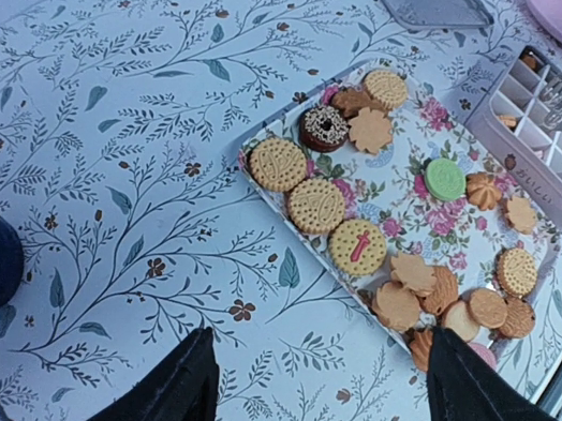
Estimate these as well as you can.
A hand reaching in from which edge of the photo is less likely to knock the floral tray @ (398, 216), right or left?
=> Left.
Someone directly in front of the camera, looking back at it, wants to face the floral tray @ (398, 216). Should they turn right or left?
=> Left.
